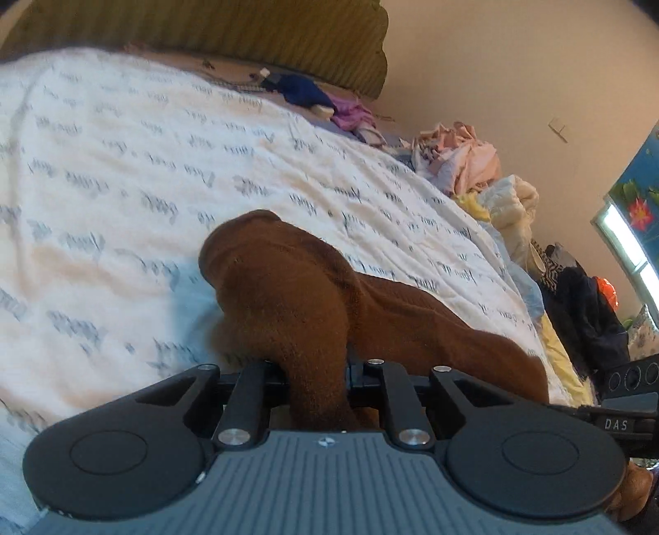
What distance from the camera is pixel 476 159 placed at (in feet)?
2.821

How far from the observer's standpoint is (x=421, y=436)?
0.198 feet

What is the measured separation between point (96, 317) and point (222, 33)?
114.4 centimetres

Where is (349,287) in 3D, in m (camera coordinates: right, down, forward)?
(0.012, 0.007, 0.160)

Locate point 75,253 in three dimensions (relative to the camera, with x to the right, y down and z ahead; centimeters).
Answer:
(-16.8, -1.4, 15.3)

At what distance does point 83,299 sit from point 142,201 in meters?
0.109

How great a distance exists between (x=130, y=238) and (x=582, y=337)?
1.057 meters

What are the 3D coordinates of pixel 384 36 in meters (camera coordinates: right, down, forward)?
(0.349, -1.443, 1.429)

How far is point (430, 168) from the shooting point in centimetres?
84.6

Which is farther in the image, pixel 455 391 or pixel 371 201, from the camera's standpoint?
pixel 371 201

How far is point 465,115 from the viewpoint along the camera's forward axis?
68.69 inches

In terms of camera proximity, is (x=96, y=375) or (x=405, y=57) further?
(x=405, y=57)

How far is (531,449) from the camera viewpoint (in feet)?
0.155

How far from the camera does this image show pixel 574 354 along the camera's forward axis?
2.036 feet

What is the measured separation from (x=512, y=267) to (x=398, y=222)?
0.321m

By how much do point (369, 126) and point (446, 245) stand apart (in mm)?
629

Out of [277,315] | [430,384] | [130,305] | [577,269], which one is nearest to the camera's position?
[430,384]

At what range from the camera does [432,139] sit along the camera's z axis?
38.57 inches

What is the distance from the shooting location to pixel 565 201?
5.076 ft

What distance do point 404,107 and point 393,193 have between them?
1.880 metres

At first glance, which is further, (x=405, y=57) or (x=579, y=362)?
(x=405, y=57)

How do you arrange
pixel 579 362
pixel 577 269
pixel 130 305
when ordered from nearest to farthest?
pixel 130 305 < pixel 579 362 < pixel 577 269

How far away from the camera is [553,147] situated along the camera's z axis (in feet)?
4.879
